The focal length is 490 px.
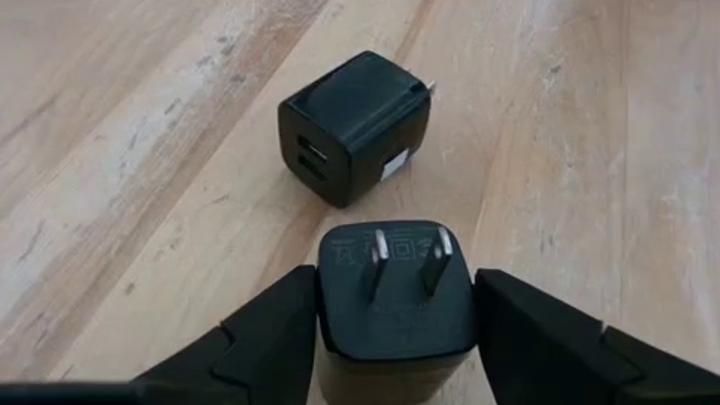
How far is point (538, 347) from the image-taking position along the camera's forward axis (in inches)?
2.99

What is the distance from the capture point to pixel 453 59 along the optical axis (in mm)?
212

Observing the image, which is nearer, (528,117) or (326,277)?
(326,277)

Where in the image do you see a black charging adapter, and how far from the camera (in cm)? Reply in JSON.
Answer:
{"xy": [396, 305], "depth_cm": 9.5}

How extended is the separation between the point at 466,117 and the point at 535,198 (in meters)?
0.04

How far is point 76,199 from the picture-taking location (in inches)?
6.07

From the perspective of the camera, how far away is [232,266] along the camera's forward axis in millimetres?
143

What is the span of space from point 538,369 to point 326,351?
0.04 meters

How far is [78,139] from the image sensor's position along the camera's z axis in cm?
16.9

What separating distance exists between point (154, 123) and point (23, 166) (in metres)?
0.04

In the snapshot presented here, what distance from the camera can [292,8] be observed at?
0.23 meters

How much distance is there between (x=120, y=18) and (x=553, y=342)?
0.22 m

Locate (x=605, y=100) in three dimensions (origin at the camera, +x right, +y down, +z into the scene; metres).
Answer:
(0.100, -0.041, 0.201)

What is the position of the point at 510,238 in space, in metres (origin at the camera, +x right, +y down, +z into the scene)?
(0.048, 0.011, 0.157)

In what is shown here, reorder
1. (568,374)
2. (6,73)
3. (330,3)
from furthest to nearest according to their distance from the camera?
(330,3), (6,73), (568,374)

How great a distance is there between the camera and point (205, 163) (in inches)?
6.55

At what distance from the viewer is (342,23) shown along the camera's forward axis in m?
0.22

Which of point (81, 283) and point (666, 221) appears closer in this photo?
point (81, 283)
